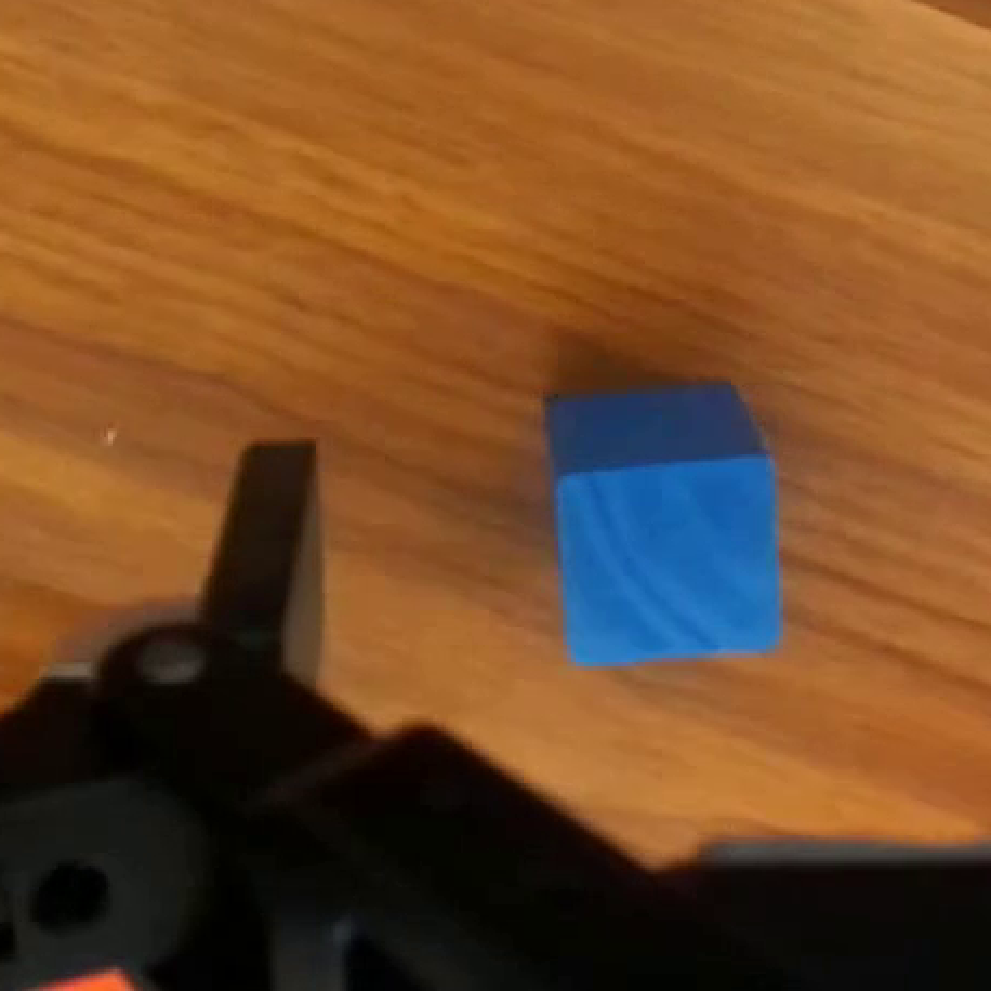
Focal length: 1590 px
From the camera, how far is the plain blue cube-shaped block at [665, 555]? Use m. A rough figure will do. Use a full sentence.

The z-distance from the camera to the plain blue cube-shaped block at [665, 555] is 0.21 m.

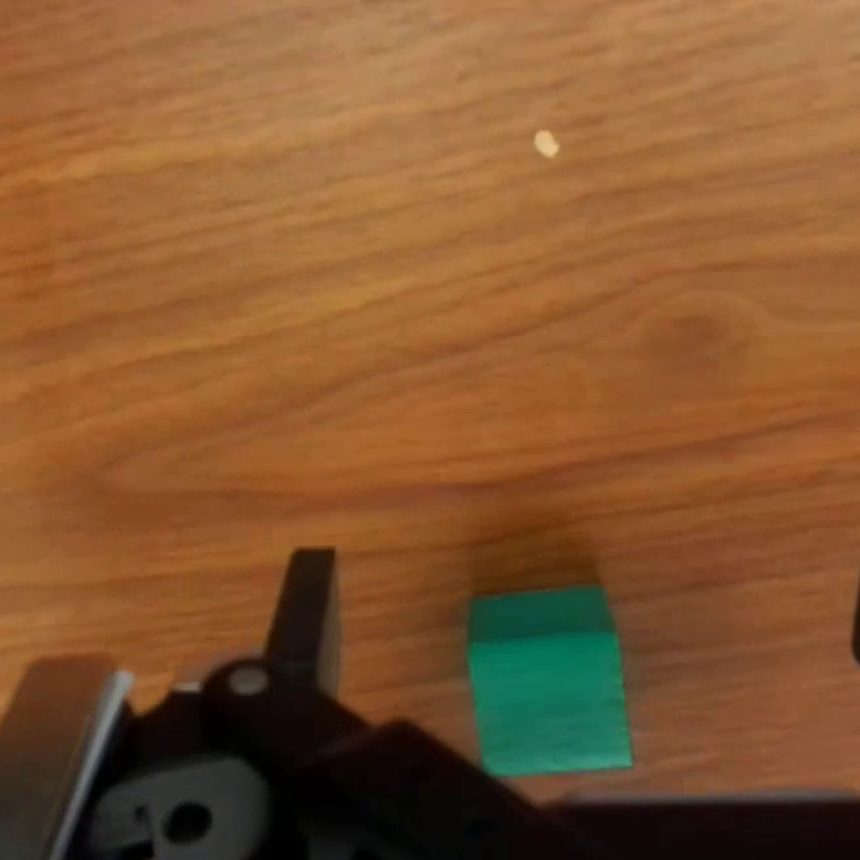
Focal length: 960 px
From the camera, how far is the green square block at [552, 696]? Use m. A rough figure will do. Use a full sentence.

The z-distance from the camera to the green square block at [552, 696] is 0.19 m.

